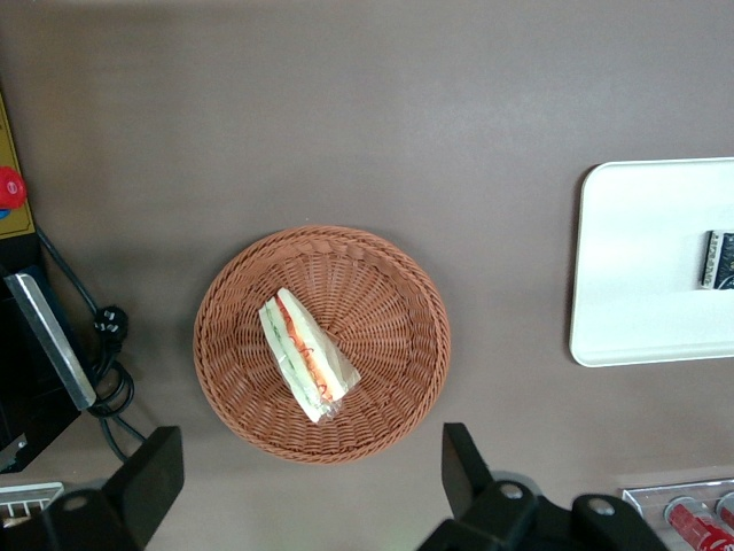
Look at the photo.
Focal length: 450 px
Question: To centre the tray seen at <641, 264>, which direction would be productive to pan, right or left?
Answer: Right.

Question: If a hand at the photo's centre retreats from the tray seen at <641, 264>, does it go left or right?
Answer: Left.

Question: Would a positive result for the width of the sandwich seen at <305, 367> minus the width of the basket seen at <390, 310> indicate a calculation mistake?
Answer: Yes.

Question: Would a positive result for the width of the sandwich seen at <305, 367> minus the width of the basket seen at <390, 310> indicate a calculation mistake?
Answer: Yes.

